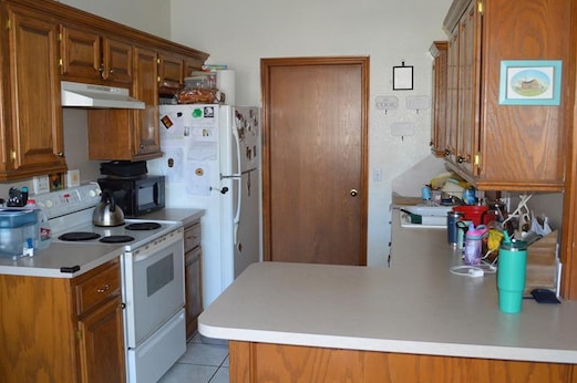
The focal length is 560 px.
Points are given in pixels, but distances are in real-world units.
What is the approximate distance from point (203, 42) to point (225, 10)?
0.33 meters

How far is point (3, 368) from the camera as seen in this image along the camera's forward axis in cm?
254

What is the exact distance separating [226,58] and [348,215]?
67.4 inches

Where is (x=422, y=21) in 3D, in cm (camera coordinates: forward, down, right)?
(448, -136, 107)

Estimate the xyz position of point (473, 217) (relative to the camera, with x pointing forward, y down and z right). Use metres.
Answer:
(3.07, 0.14, 1.00)

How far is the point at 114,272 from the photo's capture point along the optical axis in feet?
9.18

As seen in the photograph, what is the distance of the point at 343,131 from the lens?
4.78 meters

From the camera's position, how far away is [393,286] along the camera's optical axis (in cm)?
217

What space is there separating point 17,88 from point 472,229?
2155 mm

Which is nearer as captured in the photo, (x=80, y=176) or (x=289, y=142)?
(x=80, y=176)

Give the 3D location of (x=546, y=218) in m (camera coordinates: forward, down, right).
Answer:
(2.31, 0.11, 1.05)

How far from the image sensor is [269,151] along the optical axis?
16.0 feet

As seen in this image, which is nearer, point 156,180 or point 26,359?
point 26,359

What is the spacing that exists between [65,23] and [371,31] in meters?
2.55

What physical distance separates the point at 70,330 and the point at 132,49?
182 centimetres

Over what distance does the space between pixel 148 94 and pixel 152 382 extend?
5.98ft

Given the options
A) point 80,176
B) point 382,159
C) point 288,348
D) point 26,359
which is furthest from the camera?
point 382,159

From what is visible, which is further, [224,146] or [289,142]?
[289,142]

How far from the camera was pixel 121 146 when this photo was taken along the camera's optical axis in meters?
3.54

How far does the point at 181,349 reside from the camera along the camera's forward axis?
3571mm

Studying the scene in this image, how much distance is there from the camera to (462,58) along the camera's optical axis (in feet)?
8.56

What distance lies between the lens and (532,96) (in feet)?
6.63

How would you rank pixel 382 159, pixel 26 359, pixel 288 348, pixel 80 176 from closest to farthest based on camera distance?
pixel 288 348, pixel 26 359, pixel 80 176, pixel 382 159
